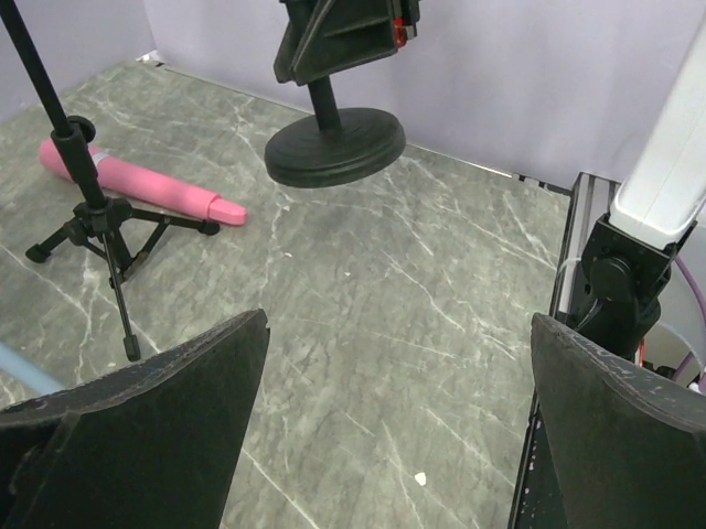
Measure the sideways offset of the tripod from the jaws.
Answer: Looks like 25.3 centimeters left.
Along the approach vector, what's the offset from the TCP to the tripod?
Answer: Something like 19.3 centimeters.
